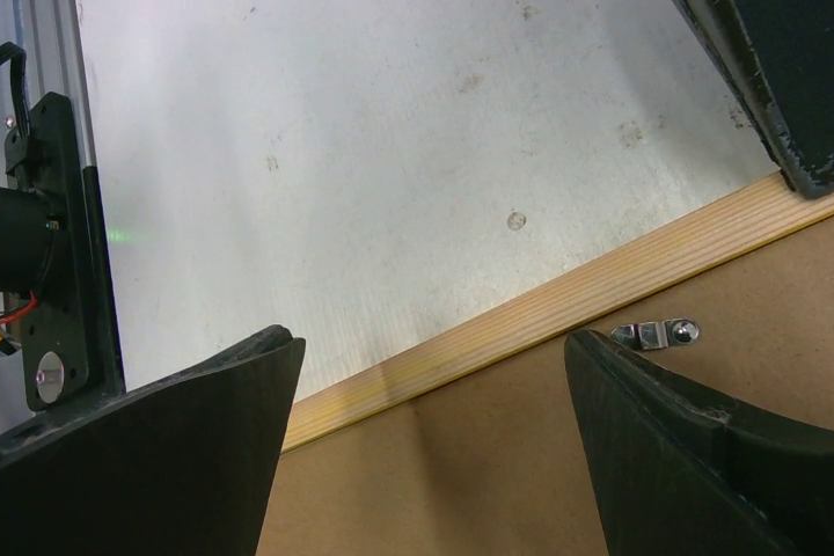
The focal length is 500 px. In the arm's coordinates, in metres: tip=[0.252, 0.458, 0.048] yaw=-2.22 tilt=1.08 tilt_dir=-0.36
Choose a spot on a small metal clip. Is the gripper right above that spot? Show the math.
Small metal clip: at (644, 336)
Going straight down, the gripper lands at: (468, 340)
Gap right in the image ≈ 0.056 m
Gap up in the image ≈ 0.001 m
Image right, in the arm's axes = (cos(yaw), sin(yaw)) = (cos(-2.22), sin(-2.22)) = (-0.605, -0.797)
Image up, in the arm's axes = (-sin(yaw), cos(yaw)) = (0.797, -0.605)
Move = gap right * image right + gap up * image up = 0.056 * (-0.605, -0.797) + 0.001 * (0.797, -0.605) = (-0.033, -0.045) m
Goal = tip + move = (0.252, 0.458) + (-0.033, -0.045) = (0.219, 0.413) m
Distance to move = sqrt((-0.033)^2 + (-0.045)^2) = 0.056 m
Lined up (within 0.02 m)? 0.056 >= 0.02, so no
